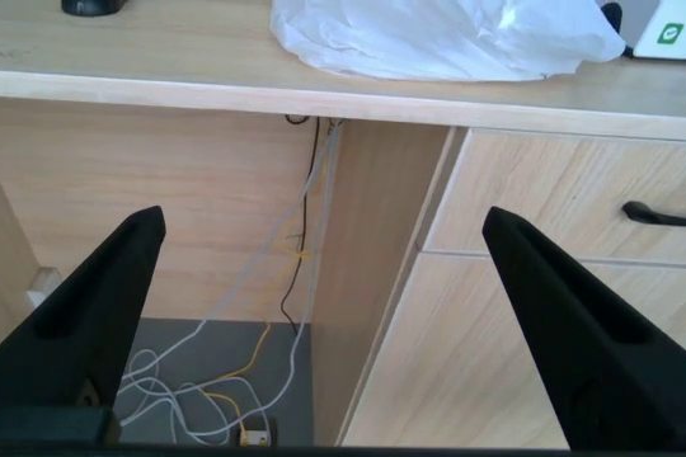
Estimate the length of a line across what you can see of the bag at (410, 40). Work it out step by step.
Physical size ≈ 23.8 cm
Opposite edges: (280, 40), (623, 40)
Apparent size = 623 − 280 = 343 px
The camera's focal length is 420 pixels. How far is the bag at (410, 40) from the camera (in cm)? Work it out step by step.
Distance from the camera = focal length × physical size / apparent size = 420 × 23.8 / 343 = 29.1 cm
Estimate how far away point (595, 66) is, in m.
0.364
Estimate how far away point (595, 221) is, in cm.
37.0
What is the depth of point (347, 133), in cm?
79.5
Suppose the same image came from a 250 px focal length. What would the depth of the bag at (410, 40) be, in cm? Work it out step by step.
Distance from the camera = focal length × physical size / apparent size = 250 × 23.8 / 343 = 17.3 cm
